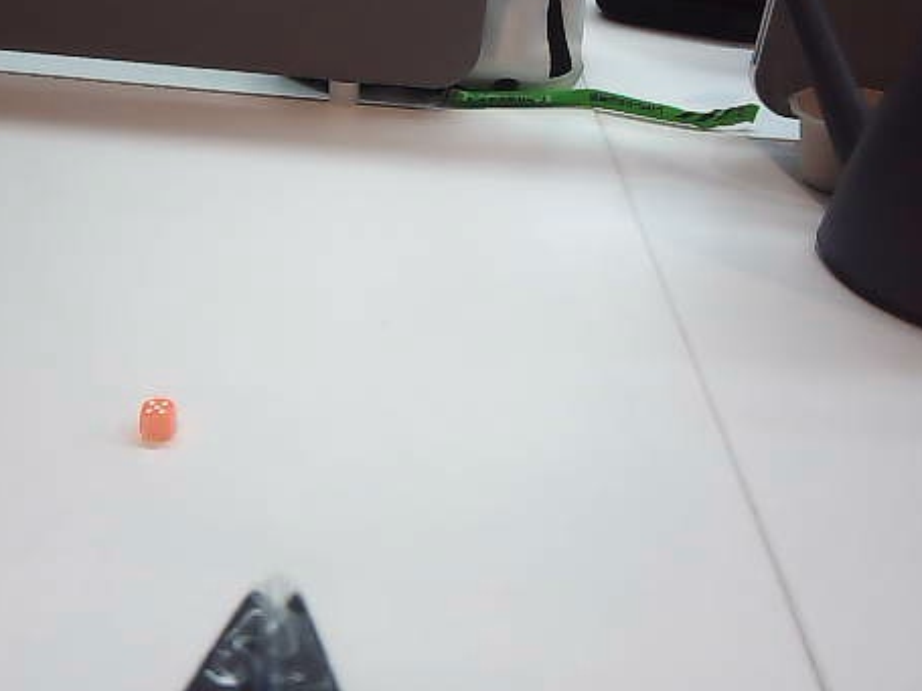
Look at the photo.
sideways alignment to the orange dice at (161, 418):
left: 0.071 meters
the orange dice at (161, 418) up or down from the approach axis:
down
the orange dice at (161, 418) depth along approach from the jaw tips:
0.199 meters
